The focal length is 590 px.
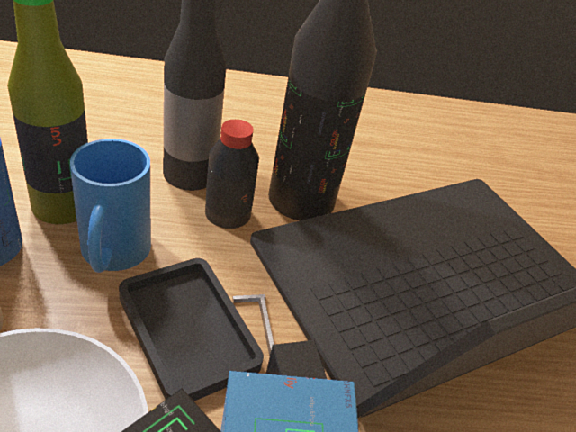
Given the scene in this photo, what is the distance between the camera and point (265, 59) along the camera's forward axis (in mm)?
2688

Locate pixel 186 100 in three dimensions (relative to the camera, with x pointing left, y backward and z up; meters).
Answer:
(0.097, -0.561, 0.111)

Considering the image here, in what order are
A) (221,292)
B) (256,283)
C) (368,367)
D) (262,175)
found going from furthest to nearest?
(262,175), (256,283), (221,292), (368,367)

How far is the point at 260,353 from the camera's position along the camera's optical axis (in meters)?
0.481

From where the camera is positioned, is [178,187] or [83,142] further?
[178,187]

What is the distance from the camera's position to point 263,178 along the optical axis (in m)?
0.672

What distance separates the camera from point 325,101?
529 mm

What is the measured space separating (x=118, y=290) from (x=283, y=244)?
6.39 inches

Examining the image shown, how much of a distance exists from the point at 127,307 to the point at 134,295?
0.083 feet

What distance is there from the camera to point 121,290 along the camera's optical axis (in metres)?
0.507

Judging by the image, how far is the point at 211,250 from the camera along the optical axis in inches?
22.71

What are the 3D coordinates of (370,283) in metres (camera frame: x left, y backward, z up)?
(-0.079, -0.560, -0.064)

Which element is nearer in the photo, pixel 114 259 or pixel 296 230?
pixel 114 259

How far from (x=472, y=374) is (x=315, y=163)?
9.55 inches

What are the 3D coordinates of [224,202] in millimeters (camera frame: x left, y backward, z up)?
(63, -579, 14)

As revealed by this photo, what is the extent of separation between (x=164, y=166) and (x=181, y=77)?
12.3 centimetres

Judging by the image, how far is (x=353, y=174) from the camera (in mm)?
704

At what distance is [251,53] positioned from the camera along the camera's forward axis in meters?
2.712

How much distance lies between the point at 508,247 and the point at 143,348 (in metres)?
0.391

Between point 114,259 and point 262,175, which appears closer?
point 114,259

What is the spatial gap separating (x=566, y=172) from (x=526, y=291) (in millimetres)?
269

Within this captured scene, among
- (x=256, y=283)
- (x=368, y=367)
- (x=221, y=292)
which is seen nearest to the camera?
(x=368, y=367)

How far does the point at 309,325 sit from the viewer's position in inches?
20.19
